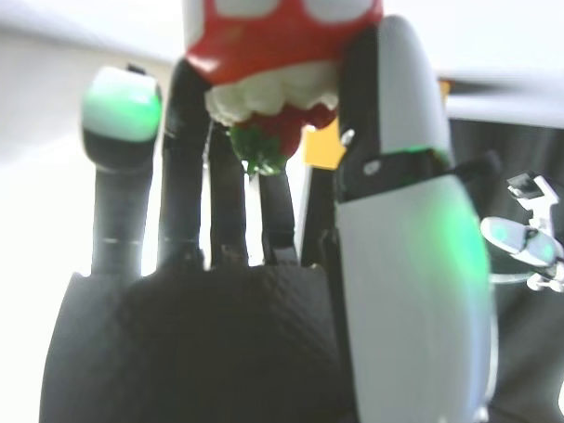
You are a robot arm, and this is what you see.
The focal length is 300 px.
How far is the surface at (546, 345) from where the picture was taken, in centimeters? 78.0 cm
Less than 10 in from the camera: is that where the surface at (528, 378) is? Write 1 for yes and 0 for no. 0
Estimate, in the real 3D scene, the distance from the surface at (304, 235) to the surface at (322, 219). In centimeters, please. 9.7 cm
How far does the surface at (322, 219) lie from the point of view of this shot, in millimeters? 1126 mm
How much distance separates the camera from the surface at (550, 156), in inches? 27.3 in
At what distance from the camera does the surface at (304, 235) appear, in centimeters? 115.6 cm
